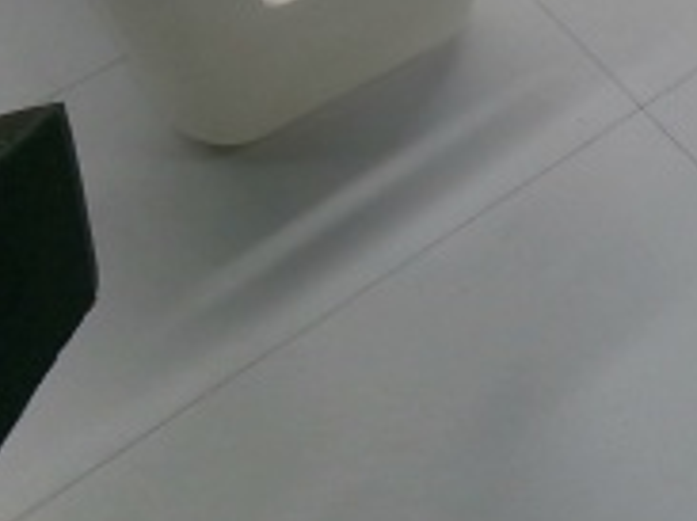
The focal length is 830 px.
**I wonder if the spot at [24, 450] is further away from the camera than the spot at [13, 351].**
Yes

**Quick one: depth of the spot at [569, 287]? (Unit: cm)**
Around 19.5 centimetres

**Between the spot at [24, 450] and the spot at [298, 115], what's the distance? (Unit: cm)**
Around 9.9 centimetres

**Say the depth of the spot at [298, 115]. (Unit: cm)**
Around 21.1 centimetres

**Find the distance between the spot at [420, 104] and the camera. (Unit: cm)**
Around 21.7 centimetres

